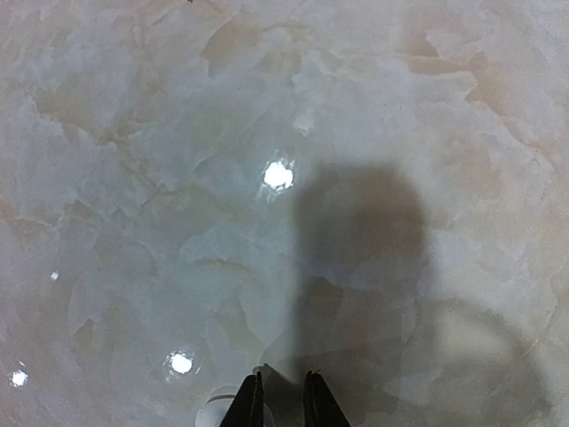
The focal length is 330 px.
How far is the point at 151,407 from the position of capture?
100 millimetres

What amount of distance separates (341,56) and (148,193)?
0.242 feet

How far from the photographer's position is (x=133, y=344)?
100 millimetres

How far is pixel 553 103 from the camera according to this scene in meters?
0.09

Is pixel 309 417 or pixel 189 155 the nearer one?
pixel 309 417

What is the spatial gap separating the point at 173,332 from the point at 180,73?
0.276 feet

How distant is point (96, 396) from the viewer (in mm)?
102

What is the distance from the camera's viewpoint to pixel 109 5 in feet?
0.33

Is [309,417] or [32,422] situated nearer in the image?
[309,417]

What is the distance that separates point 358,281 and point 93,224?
0.09 meters

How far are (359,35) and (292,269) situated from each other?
0.07 meters

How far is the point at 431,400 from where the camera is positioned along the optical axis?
91mm

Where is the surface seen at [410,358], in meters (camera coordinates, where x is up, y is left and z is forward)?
(-0.045, -0.040, 0.091)

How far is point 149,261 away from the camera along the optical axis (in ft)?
0.32

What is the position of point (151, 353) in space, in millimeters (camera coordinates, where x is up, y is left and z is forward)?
(-47, 45, 99)

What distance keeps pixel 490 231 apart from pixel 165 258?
0.334 feet

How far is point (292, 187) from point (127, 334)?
2.96 inches

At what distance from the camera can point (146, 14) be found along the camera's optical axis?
0.10 m

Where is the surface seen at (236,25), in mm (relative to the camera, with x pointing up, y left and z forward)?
(61, 16, 95)

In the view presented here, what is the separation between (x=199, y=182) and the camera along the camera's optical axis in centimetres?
9.7
